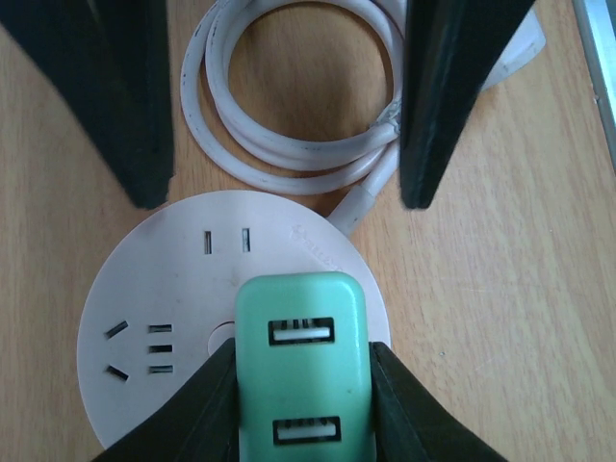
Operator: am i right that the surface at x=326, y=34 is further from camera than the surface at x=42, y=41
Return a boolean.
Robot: True
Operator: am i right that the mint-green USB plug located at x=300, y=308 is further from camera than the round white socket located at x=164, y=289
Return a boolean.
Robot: False
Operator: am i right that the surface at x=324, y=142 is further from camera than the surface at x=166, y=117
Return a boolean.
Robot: True
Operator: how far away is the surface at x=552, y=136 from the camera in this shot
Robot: Around 152 millimetres.
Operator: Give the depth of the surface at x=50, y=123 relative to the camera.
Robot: Depth: 166 millimetres.
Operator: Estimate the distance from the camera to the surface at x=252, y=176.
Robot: Around 154 millimetres.
